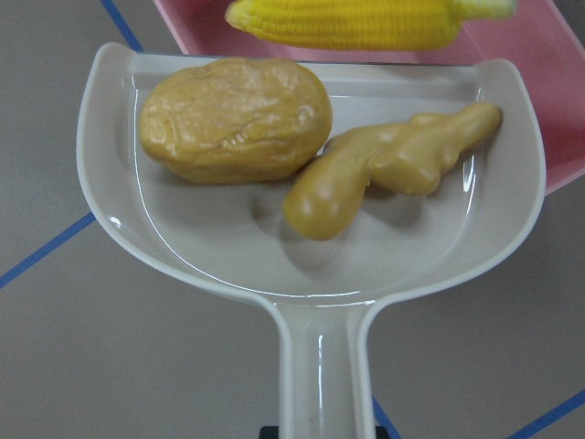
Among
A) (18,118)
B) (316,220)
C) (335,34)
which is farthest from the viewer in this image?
(18,118)

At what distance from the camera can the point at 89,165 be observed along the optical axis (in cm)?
19.0

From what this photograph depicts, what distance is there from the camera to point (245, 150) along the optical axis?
18.7 centimetres

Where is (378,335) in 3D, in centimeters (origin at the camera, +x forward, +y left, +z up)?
(39.4, -8.0, -10.5)

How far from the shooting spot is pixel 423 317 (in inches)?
15.35

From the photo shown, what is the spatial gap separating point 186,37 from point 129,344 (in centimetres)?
29.0

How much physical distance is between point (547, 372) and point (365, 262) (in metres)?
0.280

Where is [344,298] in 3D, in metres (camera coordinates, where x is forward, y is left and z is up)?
(0.200, -0.024, -0.036)

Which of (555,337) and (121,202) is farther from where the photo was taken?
(555,337)

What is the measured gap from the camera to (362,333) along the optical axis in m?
0.147

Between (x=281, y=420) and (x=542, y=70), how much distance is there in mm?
336

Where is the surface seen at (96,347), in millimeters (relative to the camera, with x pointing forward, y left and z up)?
(423, 196, -125)

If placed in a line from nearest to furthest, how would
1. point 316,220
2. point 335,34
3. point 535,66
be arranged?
point 316,220
point 335,34
point 535,66

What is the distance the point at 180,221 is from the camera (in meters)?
0.212

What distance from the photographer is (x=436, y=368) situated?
0.387m

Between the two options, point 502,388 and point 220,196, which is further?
point 502,388

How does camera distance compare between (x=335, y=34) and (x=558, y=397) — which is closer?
(x=335, y=34)

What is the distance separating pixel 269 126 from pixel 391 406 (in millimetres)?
311

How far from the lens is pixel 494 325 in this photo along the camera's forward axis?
1.258 feet

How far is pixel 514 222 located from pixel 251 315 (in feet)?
0.886

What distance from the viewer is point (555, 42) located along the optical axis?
30.9 centimetres

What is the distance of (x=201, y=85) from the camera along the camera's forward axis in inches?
7.57

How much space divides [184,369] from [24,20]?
394 mm
